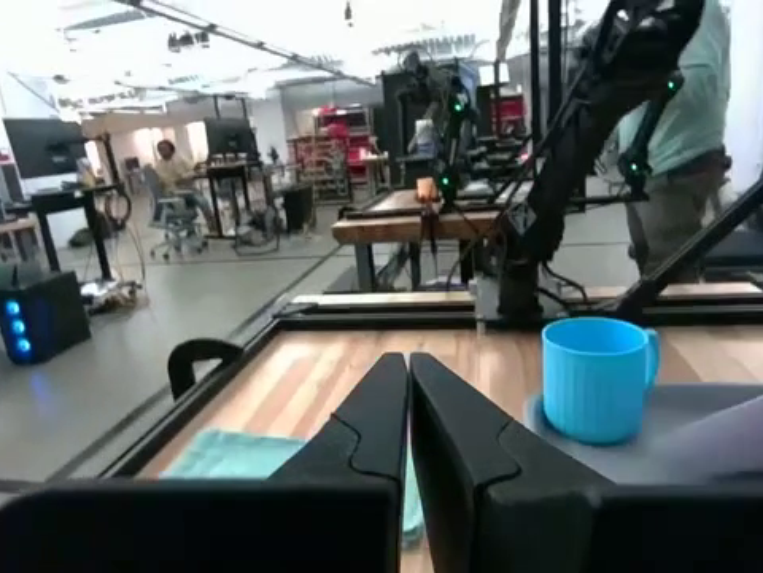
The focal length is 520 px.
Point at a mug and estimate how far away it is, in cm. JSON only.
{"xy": [611, 390], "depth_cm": 45.1}
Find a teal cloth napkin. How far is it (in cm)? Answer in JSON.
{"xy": [223, 454], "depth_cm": 49.5}
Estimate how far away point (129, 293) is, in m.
4.490
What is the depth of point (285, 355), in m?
0.733
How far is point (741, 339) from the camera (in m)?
0.632
